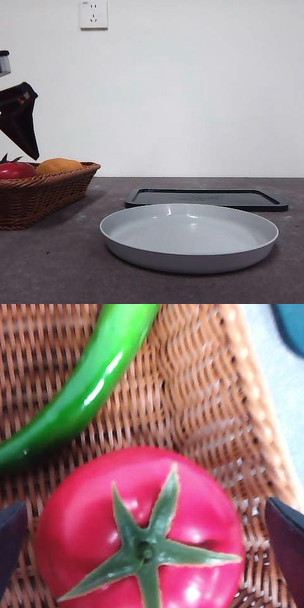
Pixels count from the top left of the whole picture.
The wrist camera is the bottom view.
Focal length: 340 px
Lateral offset direction of the green chili pepper at (74, 389) relative to the TCP: left or right?

left

How far must I push the gripper forward so the fingertips line up with the green chili pepper at (74, 389)? In cm, please. Round it.

7

Measure the gap from the fingertips to the glossy red tomato at (140, 535). In cm, please. Round it.

1

What lateral and vertical jog brings the TCP onto the line toward the basket at (217, 389)? In cm, please. Round it.

4 to the right and 3 up

